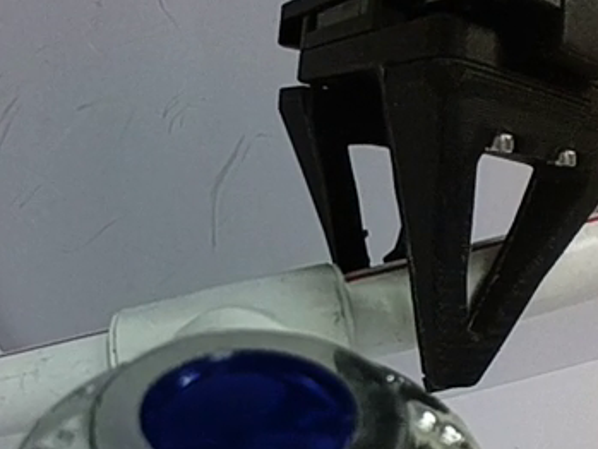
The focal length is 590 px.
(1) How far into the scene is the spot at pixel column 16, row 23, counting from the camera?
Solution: 16.2 in
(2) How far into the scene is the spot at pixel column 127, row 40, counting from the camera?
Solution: 17.2 in
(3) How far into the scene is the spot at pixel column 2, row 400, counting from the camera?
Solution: 6.2 in
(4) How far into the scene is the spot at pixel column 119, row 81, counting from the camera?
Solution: 17.9 in
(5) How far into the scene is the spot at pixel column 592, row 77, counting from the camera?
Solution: 4.8 in
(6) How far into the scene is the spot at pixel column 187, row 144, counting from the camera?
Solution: 19.5 in
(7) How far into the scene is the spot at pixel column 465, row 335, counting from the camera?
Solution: 5.5 in
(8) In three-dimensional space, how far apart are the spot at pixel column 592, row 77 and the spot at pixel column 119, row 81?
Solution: 15.8 in
